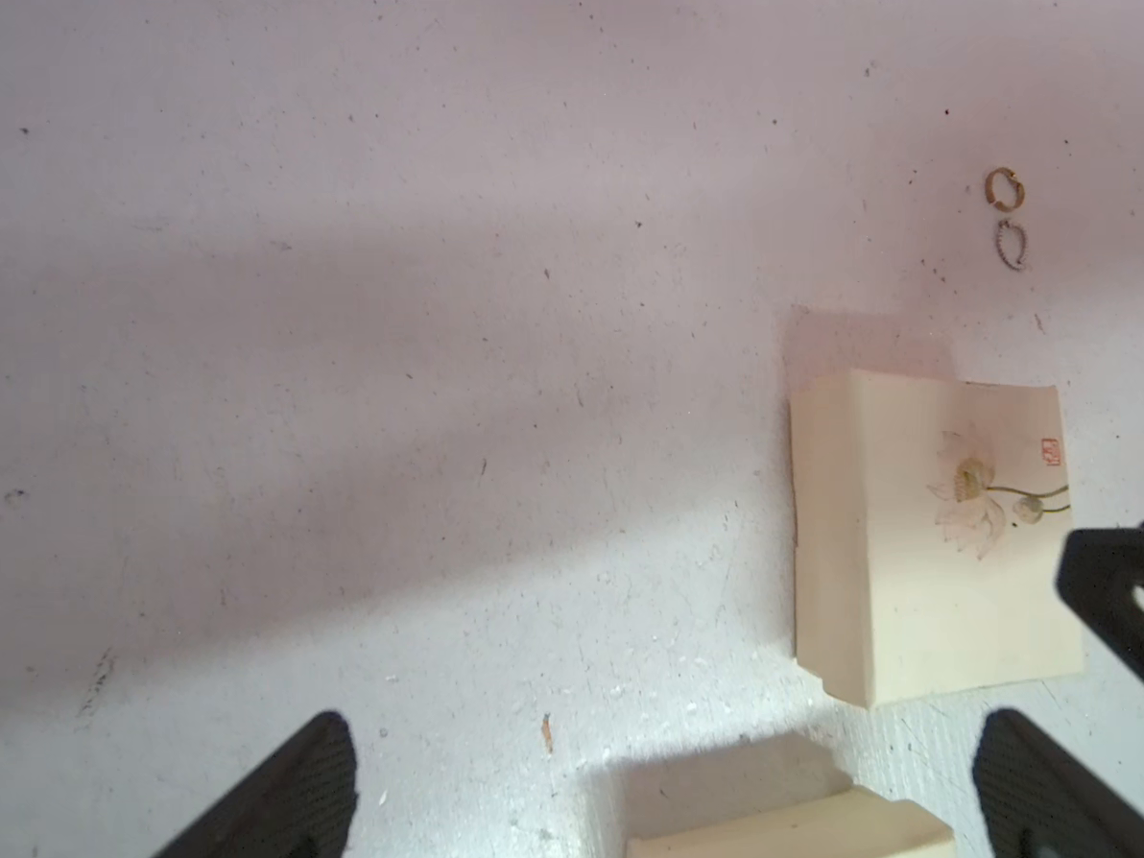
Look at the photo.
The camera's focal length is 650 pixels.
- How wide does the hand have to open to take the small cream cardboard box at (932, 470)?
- 94 mm
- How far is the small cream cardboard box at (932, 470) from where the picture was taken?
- 198 mm
